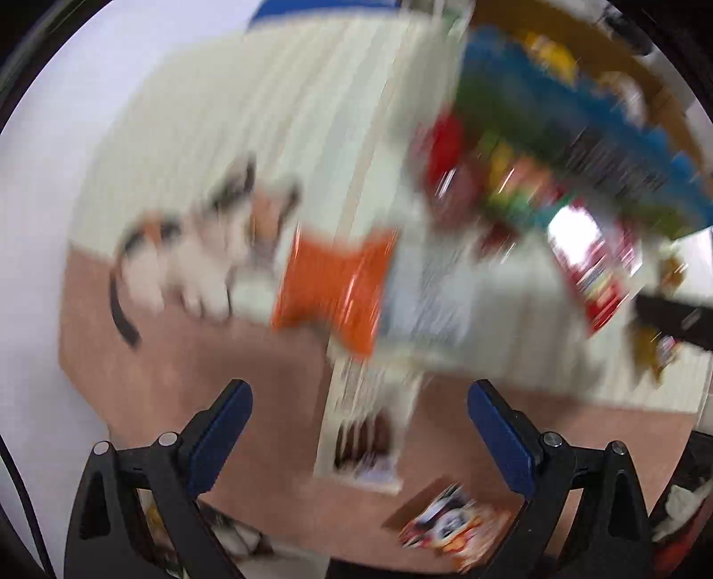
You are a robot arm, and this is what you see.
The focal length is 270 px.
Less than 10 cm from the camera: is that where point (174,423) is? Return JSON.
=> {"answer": false}
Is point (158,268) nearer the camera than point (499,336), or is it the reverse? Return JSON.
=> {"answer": "point (499,336)"}
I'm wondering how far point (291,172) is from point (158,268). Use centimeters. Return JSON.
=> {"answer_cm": 19.3}
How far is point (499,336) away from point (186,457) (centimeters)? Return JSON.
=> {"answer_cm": 24.4}
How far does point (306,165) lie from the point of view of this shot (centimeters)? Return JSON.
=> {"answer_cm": 24.6}
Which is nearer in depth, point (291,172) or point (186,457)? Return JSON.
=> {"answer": "point (186,457)"}
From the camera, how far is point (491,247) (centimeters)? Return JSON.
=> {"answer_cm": 22.4}
